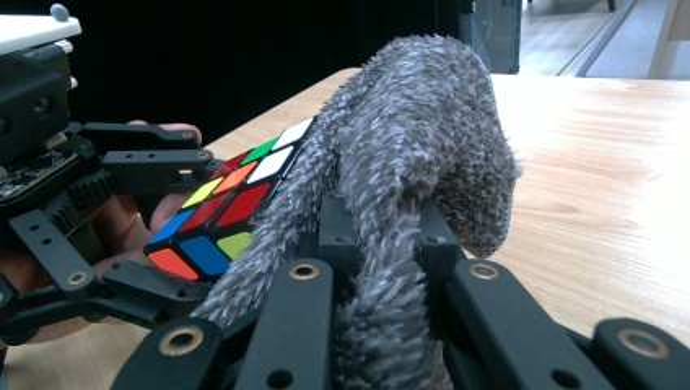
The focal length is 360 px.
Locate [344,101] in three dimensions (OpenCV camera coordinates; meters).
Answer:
(0.000, -0.030, 0.115)

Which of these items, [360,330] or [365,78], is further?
[365,78]

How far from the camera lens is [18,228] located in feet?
0.416

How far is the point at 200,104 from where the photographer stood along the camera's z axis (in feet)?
3.366

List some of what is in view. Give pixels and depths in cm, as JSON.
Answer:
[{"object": "grey fuzzy cloth", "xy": [407, 171], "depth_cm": 8.0}]

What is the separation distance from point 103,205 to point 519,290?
0.593 feet

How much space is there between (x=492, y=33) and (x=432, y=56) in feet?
6.059

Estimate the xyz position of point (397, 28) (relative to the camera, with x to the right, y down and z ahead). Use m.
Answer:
(0.205, -0.634, 1.340)

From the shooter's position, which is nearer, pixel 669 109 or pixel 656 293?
pixel 656 293

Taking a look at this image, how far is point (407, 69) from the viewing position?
10.5 cm

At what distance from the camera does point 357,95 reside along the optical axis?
11.4 cm

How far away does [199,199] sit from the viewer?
0.145 metres

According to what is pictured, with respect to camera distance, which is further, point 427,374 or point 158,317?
point 158,317

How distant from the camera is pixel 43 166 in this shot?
143 mm

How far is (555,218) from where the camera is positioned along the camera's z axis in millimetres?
259

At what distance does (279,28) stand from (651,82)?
1.052 metres

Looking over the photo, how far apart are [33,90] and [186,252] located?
8.2 cm

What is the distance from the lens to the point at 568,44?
7.078 ft
